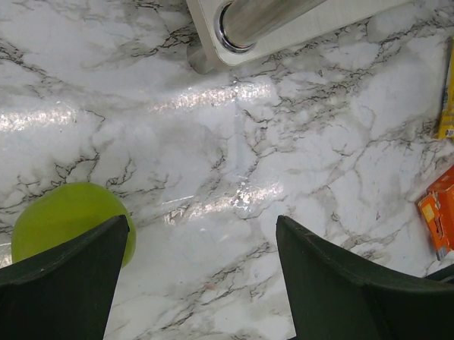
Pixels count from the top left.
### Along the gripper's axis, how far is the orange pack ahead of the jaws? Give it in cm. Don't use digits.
Fourteen centimetres

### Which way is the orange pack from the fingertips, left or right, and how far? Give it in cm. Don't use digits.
Right by twenty-nine centimetres

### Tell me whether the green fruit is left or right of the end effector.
Left

